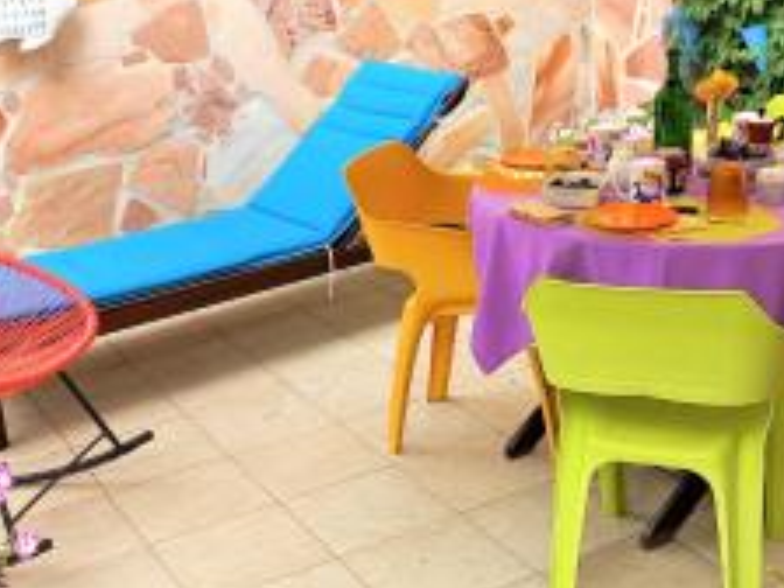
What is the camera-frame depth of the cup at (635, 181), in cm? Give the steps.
Edges: (605, 180), (667, 180)
Actual size across the line of sight ≈ 13.5 cm
Apparent size = 667 - 605 = 62 px
Focal length ≈ 1210 px
Distance = focal length × actual size / apparent size = 1210 × 13.5 / 62 = 263.5 cm
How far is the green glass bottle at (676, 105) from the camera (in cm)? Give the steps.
Edges: (676, 46), (661, 148)
Actual size across the line of sight ≈ 25.2 cm
Apparent size = √((676 - 661)² + (148 - 46)²) = 103 px
Distance = focal length × actual size / apparent size = 1210 × 25.2 / 103 = 296.0 cm
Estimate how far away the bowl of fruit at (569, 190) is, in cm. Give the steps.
Edges: (542, 190), (600, 190)
Actual size across the line of sight ≈ 12.9 cm
Apparent size = 600 - 542 = 58 px
Distance = focal length × actual size / apparent size = 1210 × 12.9 / 58 = 269.1 cm
